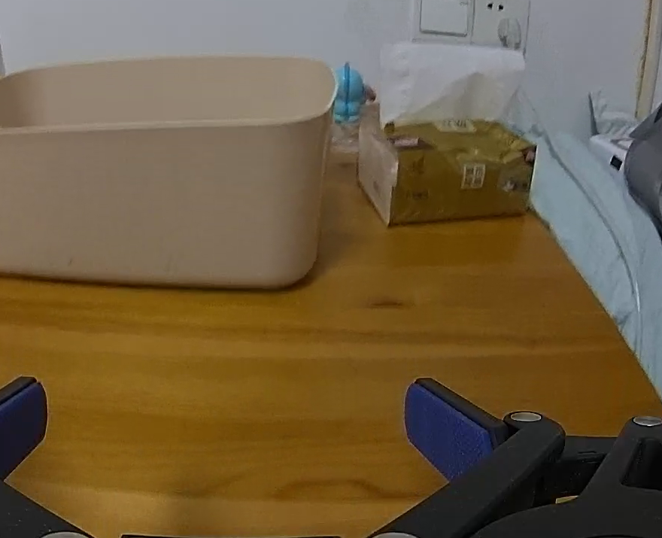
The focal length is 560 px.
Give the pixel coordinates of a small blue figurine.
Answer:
(350, 93)

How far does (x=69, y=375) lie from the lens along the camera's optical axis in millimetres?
286

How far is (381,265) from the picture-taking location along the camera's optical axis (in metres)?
0.401

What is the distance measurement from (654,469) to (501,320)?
275 mm

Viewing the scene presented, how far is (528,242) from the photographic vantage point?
443 millimetres

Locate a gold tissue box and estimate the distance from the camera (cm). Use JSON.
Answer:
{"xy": [452, 168], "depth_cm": 43.4}

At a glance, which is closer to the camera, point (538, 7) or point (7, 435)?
point (7, 435)

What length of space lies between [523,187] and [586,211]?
8.2cm

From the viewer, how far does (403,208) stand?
1.455 ft

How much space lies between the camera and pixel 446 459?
0.118m

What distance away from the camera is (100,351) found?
30.5 cm

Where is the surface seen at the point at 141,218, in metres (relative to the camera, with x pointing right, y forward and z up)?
(-0.113, 0.320, 0.030)

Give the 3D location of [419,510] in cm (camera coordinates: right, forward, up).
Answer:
(1.2, 6.8, -3.1)

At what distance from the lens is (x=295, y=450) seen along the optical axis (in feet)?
0.843

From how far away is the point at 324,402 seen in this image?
11.24 inches

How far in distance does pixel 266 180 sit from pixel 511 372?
7.02 inches

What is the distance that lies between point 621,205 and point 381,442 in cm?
37.7

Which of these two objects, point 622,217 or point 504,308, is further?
point 622,217

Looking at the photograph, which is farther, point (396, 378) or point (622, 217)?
point (622, 217)
